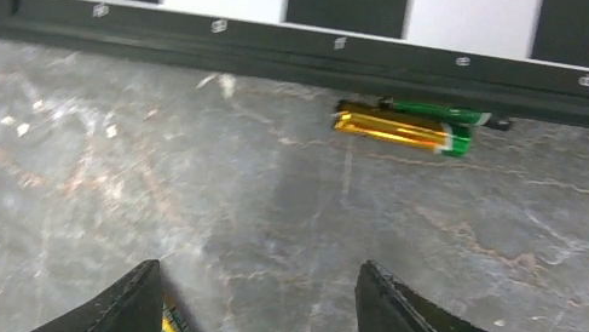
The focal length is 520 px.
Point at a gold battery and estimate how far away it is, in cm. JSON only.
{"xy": [362, 119], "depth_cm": 16.4}
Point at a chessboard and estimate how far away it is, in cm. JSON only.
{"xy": [585, 21], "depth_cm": 14.6}
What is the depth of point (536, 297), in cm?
17.5
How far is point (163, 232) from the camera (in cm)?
18.0
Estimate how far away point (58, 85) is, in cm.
17.7
